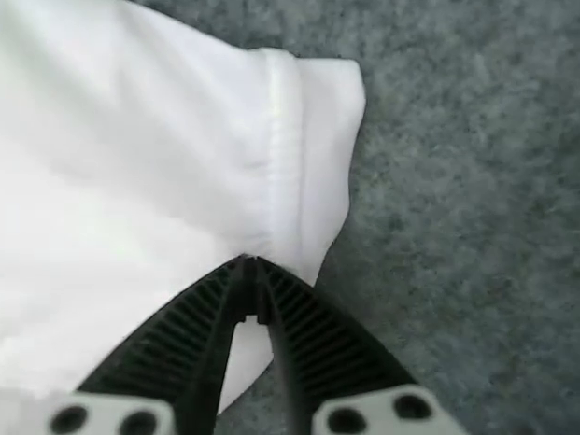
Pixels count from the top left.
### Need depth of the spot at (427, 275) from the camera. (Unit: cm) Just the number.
13.1

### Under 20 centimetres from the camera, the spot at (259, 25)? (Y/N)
Y.

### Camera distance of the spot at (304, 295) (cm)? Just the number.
11.0

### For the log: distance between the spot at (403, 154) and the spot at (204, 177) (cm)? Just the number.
5.4

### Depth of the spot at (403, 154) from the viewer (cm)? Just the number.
11.4

